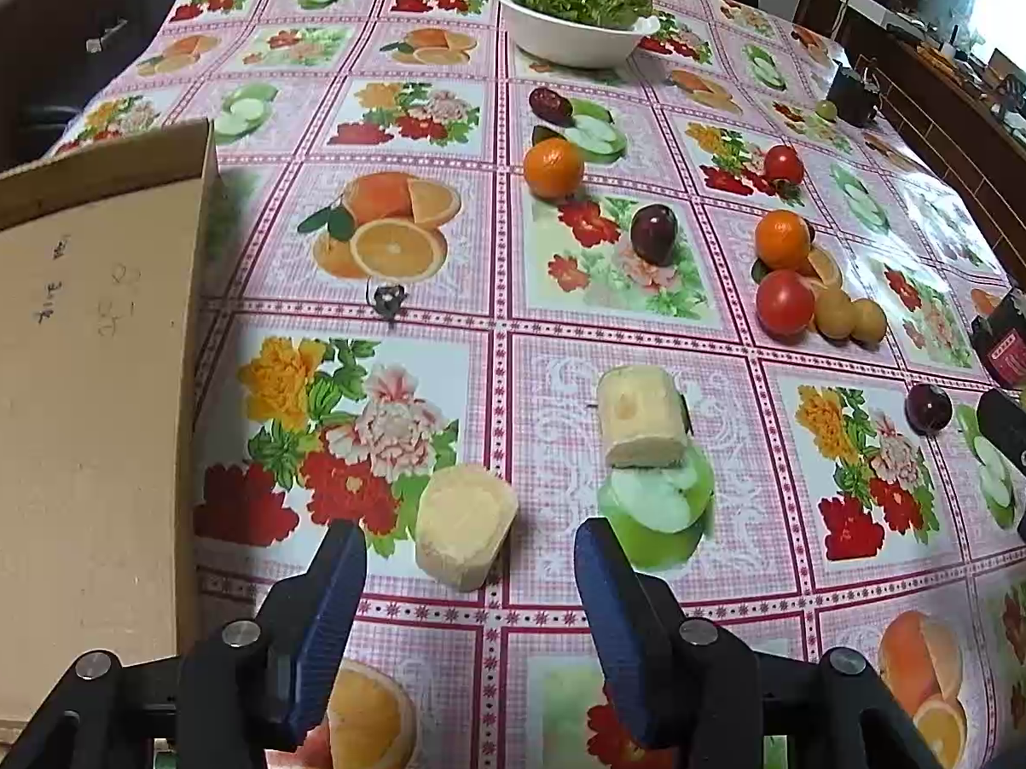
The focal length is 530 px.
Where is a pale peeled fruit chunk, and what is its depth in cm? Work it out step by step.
Pixel: (468, 507)
Edge pixels: (435, 579), (484, 468)
Apparent size = √((484 - 435)² + (579 - 468)²) = 121 px
Physical size ≈ 3.8 cm
Distance from the camera = focal length × physical size / apparent size = 530 × 3.8 / 121 = 16.6 cm
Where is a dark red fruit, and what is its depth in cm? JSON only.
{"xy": [653, 234], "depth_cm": 24.3}
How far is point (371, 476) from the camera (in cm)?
18.2
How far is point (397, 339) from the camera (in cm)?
21.6
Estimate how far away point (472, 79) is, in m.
0.346
